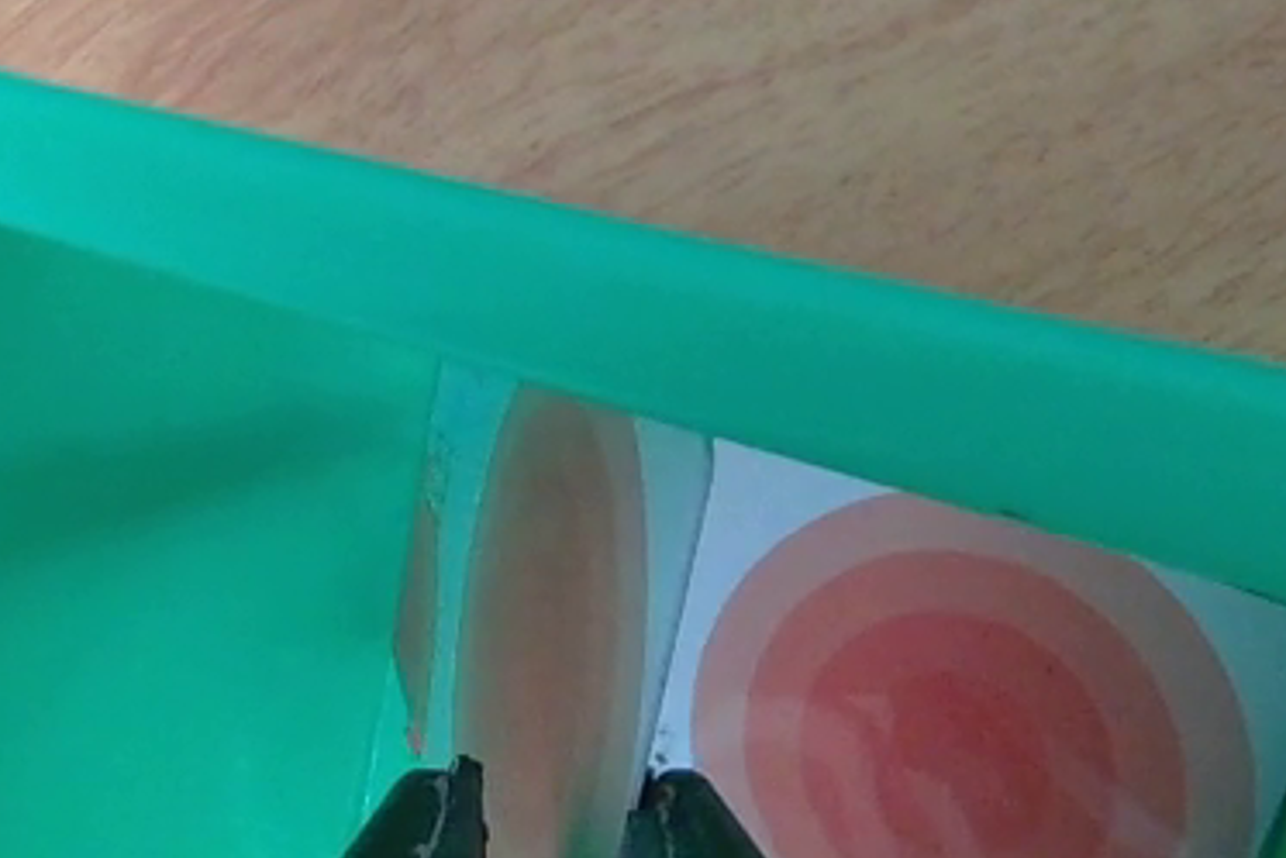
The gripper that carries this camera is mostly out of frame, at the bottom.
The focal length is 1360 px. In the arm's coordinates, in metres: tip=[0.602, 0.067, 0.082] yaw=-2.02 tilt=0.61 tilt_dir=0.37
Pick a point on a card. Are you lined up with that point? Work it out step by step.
Card: at (1008, 746)
Going straight down, the gripper lands at: (773, 668)
Offset right in the image ~ 0.023 m
Offset up in the image ~ -0.004 m
Image right, in the arm's axes = (cos(yaw), sin(yaw)) = (cos(-2.02), sin(-2.02)) = (-0.434, -0.901)
Image up, in the arm's axes = (-sin(yaw), cos(yaw)) = (0.901, -0.434)
Move = offset right * image right + offset up * image up = 0.023 * (-0.434, -0.901) + (-0.004) * (0.901, -0.434) = (-0.014, -0.019) m
New position = tip + move = (0.602, 0.067) + (-0.014, -0.019) = (0.588, 0.048) m
Length of the move = sqrt((-0.014)**2 + (-0.019)**2) = 0.024 m
Lined up (within 0.02 m)? 0.024 >= 0.02, so no
